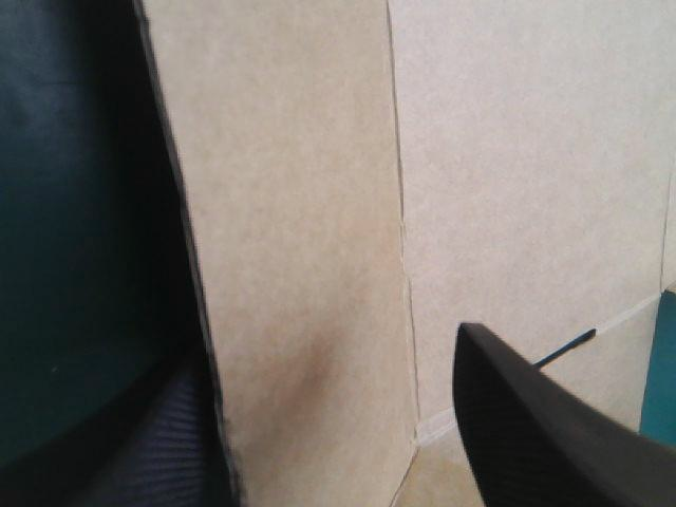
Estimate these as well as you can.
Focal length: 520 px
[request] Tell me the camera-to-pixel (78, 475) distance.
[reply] ~64 millimetres
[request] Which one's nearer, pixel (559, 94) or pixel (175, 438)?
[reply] pixel (175, 438)
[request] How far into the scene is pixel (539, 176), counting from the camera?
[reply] ~217 millimetres
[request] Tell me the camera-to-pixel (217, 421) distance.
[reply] ~113 millimetres
